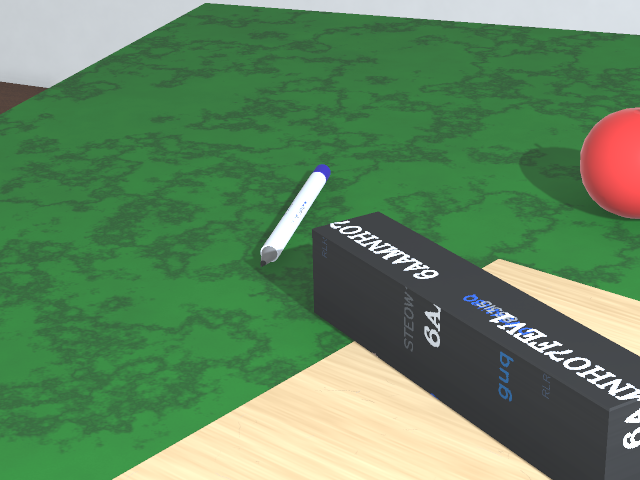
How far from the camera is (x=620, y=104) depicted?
101.5 centimetres

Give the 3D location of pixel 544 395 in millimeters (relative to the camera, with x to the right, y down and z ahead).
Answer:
(89, 62, 556)

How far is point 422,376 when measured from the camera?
632mm

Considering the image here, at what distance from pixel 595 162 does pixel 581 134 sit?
164 millimetres

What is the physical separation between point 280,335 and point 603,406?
0.680ft

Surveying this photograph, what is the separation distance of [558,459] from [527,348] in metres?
0.046

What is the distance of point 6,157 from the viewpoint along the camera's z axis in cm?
93.7

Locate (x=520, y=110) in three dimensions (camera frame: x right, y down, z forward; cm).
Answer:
(14.5, -9.3, 100.7)

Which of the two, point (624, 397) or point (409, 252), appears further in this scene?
point (409, 252)

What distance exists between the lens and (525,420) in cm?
57.1

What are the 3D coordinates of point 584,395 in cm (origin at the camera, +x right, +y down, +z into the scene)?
(10.1, 6.0, 53.4)

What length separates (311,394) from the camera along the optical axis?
0.633 meters

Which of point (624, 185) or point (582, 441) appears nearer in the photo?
point (582, 441)

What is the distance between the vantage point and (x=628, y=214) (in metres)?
0.802

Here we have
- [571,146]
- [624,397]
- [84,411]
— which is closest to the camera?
[624,397]

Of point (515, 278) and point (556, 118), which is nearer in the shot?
point (515, 278)

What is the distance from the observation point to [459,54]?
114.4 cm

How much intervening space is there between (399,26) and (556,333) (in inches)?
27.09

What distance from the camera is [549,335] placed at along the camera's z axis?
22.80 inches

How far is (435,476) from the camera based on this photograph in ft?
1.869

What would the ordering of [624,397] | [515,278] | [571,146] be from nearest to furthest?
[624,397], [515,278], [571,146]

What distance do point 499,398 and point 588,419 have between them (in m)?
0.056

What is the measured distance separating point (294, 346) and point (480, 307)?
0.370ft
